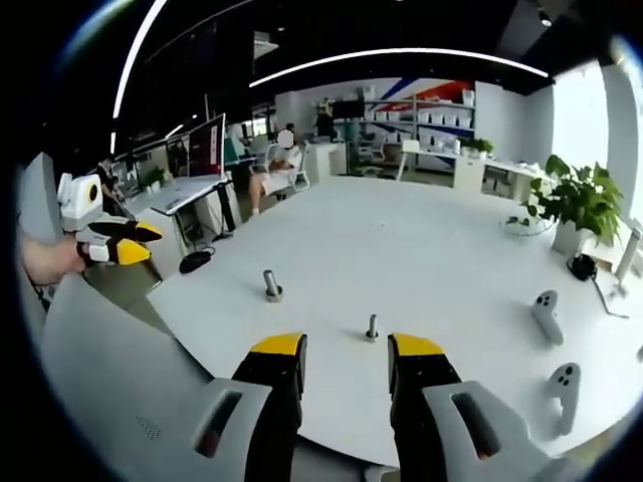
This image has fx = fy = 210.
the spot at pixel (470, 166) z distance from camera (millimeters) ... 2312
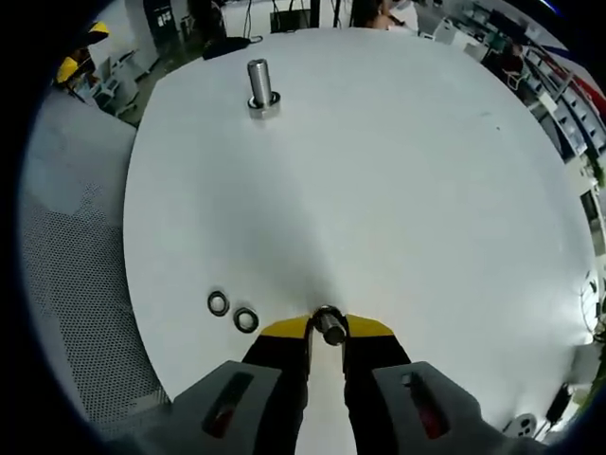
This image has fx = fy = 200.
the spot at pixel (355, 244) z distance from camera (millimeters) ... 146
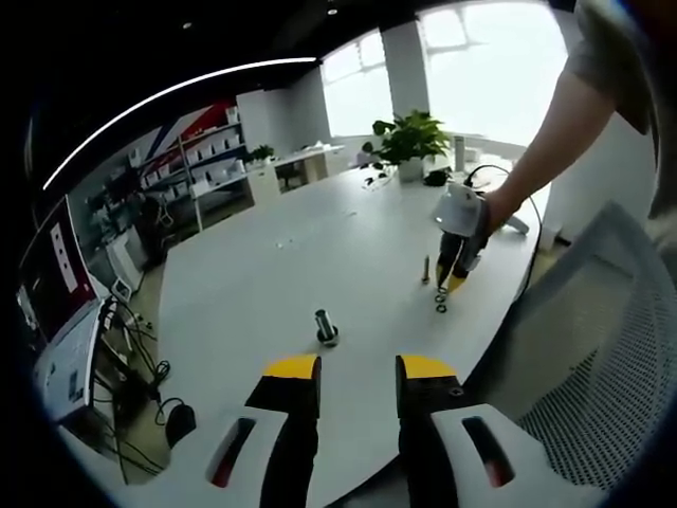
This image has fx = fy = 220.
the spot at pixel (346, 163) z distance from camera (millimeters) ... 3297
